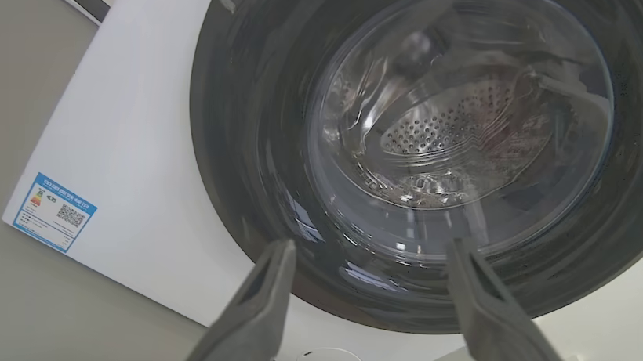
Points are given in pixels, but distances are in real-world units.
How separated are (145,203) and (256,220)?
5.27 inches

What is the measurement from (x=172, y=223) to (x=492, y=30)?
1.306 feet

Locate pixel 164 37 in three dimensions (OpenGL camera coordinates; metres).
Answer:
(-0.133, 0.121, -0.362)

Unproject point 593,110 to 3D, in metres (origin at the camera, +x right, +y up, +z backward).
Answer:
(0.264, 0.070, -0.350)

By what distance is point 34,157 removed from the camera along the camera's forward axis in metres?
0.445

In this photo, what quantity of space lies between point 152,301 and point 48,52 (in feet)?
1.733

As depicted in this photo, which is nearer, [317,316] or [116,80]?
[116,80]

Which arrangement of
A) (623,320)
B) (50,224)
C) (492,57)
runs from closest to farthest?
(492,57)
(50,224)
(623,320)

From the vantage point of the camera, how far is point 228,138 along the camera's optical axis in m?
0.379

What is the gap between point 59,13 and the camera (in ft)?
2.915

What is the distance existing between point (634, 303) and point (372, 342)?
4.744ft

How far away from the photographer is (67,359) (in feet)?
1.537

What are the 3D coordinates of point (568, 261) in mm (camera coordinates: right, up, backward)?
(301, -98, -428)

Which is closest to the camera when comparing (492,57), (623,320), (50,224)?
(492,57)

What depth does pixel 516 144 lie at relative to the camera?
412mm

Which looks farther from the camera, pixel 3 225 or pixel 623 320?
pixel 623 320

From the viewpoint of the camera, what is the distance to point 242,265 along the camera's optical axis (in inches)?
19.84

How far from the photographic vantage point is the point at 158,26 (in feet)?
1.177

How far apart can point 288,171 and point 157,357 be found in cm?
33.9

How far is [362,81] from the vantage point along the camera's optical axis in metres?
0.381

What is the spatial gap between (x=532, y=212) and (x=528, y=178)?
0.043m

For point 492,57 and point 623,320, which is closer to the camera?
point 492,57

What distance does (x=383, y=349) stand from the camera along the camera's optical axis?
23.12 inches
